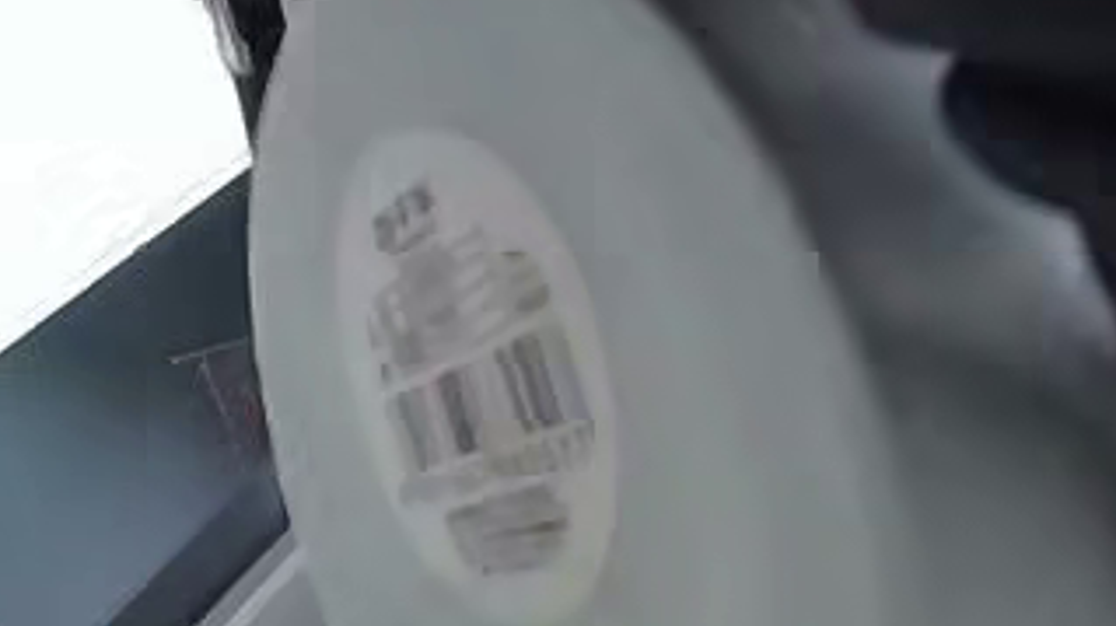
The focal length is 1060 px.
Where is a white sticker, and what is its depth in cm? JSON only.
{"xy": [467, 316], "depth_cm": 9.5}
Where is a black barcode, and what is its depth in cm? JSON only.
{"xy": [512, 389], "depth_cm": 9.3}
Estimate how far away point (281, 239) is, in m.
0.116
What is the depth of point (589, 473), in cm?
8.7
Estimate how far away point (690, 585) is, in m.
0.080
